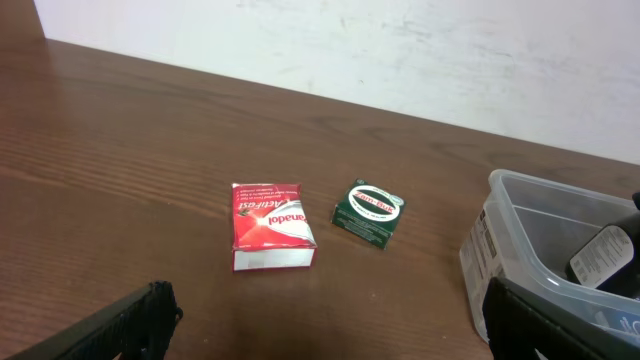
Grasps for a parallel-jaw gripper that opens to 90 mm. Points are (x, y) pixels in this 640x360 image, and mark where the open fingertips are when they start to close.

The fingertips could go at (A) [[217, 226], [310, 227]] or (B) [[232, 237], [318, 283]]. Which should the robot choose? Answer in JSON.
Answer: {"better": "A", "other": "finger_hits_object"}

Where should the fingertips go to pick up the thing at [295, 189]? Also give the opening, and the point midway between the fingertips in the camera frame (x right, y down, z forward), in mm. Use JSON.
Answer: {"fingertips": [[224, 253], [320, 255]], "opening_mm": 84, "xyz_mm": [-43, 65, 288]}

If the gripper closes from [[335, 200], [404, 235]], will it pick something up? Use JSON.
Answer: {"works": true}

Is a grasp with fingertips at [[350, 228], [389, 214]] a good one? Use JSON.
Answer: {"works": false, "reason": "too_narrow"}

